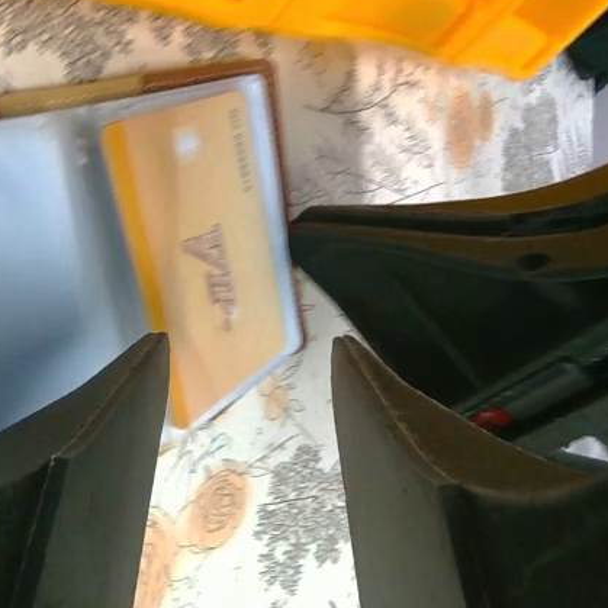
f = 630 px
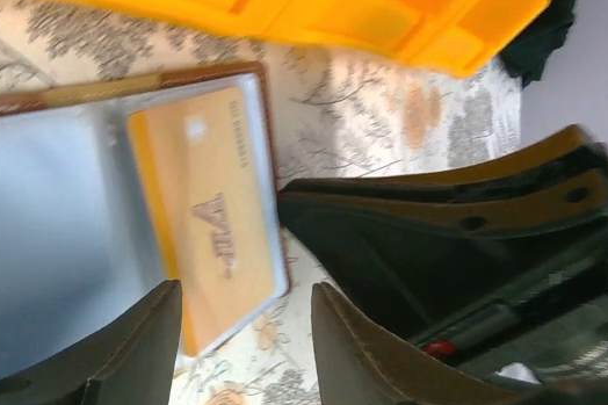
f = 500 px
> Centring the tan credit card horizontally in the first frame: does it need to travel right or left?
right
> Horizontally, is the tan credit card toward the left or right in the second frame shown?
left
